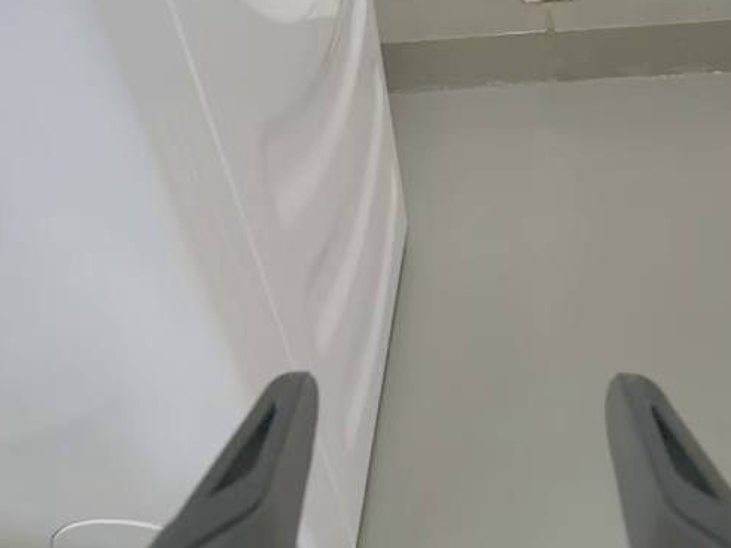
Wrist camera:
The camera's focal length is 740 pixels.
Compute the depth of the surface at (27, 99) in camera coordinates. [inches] 9.9
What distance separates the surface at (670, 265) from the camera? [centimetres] 71.2
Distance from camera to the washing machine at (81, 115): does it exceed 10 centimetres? yes
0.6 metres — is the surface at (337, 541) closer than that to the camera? yes
